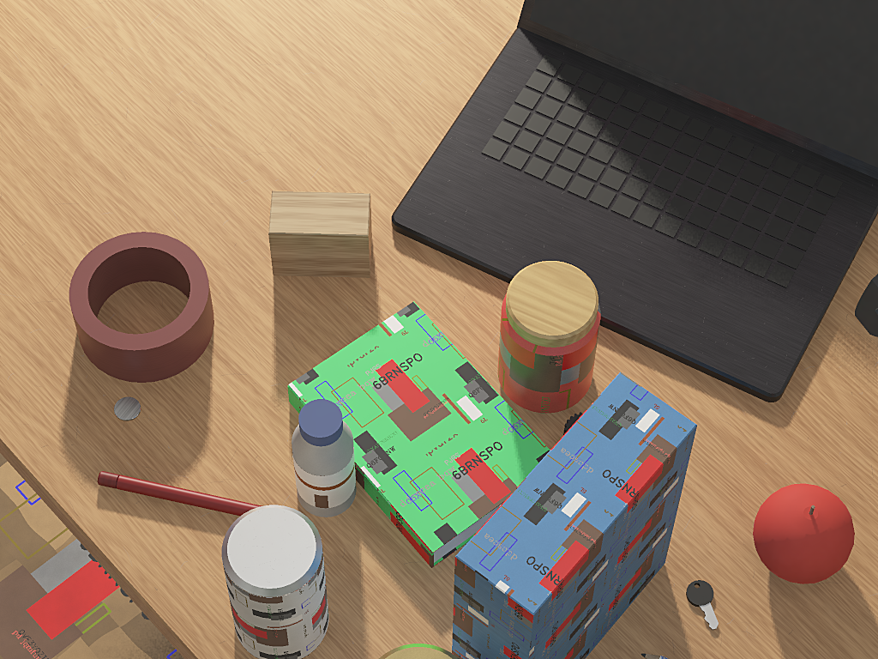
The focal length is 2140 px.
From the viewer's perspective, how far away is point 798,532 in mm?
1473

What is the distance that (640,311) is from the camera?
5.321ft

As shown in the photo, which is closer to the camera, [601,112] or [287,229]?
[287,229]

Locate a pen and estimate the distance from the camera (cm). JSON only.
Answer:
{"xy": [174, 493], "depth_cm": 154.2}

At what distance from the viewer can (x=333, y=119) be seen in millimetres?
1727

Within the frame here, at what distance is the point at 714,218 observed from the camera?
1.666 m

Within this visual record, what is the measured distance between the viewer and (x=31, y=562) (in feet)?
8.005

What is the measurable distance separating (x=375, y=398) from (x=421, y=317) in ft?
0.251

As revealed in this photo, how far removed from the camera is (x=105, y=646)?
2.388m

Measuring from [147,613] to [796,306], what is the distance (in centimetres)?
53.6

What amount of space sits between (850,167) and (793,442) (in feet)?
0.811

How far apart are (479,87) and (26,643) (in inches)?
38.89

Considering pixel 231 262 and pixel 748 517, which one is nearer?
pixel 748 517

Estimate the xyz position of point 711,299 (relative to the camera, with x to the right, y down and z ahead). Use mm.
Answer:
(207, -23, 1628)

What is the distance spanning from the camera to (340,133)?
1720mm

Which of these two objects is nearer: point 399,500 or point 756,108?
point 399,500

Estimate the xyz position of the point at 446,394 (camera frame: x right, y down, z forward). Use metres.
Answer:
(0.005, 0.047, 1.569)

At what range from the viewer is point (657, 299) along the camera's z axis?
5.340 ft

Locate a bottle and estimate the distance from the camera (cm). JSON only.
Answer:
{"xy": [323, 459], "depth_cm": 147.4}
